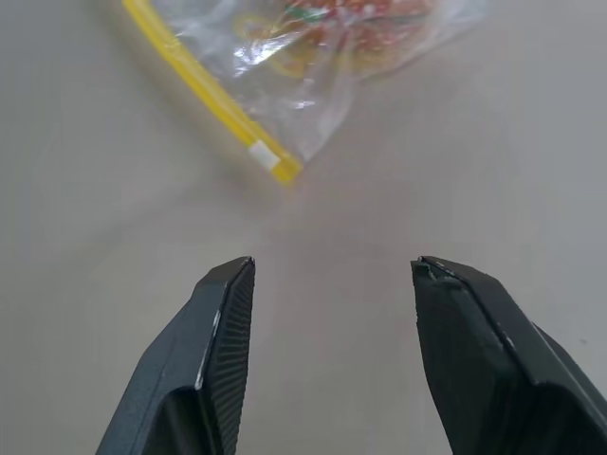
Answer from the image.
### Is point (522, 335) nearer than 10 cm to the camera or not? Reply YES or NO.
YES.

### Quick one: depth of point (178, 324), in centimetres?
Roughly 6.8 cm.

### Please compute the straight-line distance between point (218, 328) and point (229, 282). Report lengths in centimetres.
Roughly 1.3 cm.

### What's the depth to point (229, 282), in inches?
Roughly 3.0 in.

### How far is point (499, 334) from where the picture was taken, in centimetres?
Roughly 6.3 cm.

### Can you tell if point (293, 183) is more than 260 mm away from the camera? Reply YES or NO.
NO.

